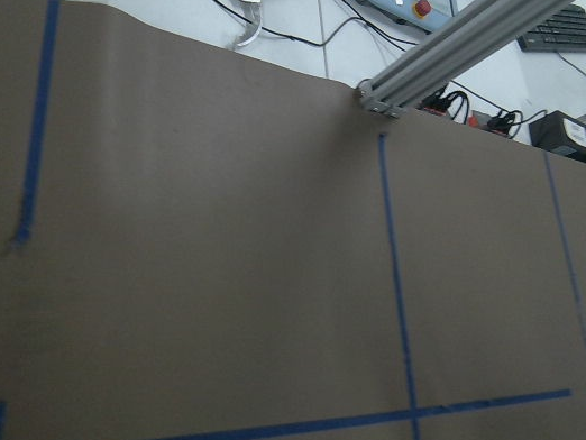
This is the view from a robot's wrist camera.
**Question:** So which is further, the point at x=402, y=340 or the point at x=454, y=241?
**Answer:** the point at x=454, y=241

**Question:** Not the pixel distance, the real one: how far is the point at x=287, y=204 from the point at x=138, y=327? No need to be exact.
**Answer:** about 20 cm

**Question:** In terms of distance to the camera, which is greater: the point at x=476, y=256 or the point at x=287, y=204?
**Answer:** the point at x=476, y=256

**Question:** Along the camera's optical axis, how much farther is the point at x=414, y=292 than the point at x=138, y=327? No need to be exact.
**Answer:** about 19 cm

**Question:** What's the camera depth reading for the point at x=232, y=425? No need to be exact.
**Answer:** about 45 cm

